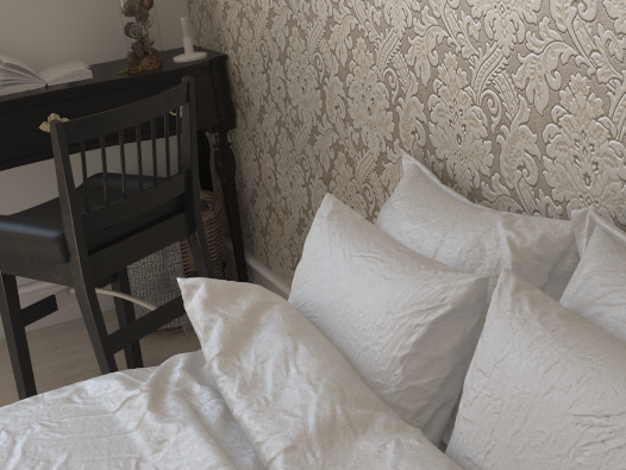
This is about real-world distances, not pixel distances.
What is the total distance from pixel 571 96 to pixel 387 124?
0.66m

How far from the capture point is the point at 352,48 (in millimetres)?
2292

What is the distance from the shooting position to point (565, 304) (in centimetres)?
149

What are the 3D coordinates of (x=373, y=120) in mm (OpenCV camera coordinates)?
(131, -250, 2292)

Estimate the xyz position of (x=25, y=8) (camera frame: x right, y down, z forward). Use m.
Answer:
(-0.90, -0.70, 3.19)

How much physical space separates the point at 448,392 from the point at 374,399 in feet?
0.39

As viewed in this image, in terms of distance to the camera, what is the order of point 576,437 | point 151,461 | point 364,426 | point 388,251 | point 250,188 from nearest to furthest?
1. point 576,437
2. point 364,426
3. point 151,461
4. point 388,251
5. point 250,188

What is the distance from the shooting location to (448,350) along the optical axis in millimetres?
1577

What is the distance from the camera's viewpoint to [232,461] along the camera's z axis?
158 cm

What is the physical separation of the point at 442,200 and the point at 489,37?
0.30 metres

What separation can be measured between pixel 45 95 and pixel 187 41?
47cm

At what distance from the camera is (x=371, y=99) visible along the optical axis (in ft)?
7.45

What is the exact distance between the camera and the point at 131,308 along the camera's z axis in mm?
3008

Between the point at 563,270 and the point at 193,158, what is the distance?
4.11 ft

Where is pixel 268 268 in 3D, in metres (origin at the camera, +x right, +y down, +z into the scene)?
(-0.14, 0.10, 3.26)

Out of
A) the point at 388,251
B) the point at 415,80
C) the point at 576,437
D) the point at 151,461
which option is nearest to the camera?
the point at 576,437

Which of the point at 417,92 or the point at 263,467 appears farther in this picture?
the point at 417,92

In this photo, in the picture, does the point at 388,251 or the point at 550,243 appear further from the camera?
the point at 388,251

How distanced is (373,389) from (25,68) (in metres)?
1.76

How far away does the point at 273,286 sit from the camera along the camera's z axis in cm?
323

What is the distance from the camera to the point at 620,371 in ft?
4.02

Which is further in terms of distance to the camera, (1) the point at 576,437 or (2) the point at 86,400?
(2) the point at 86,400

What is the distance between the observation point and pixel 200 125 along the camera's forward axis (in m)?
3.07
